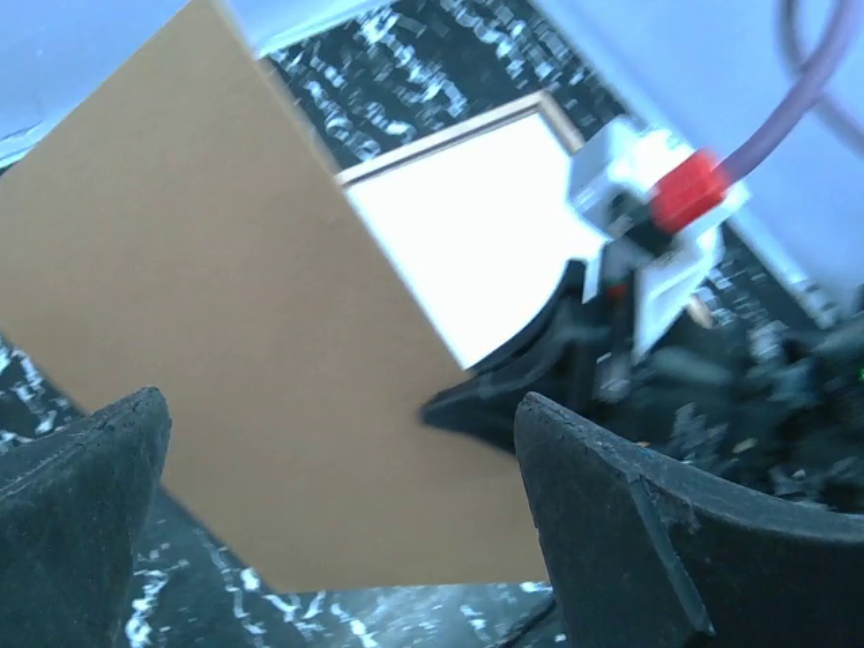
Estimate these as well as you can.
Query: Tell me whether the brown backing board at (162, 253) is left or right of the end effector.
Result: It's left for the brown backing board at (162, 253).
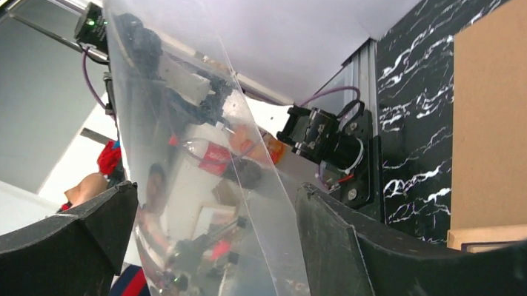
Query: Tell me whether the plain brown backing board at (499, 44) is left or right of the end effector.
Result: It's right for the plain brown backing board at (499, 44).
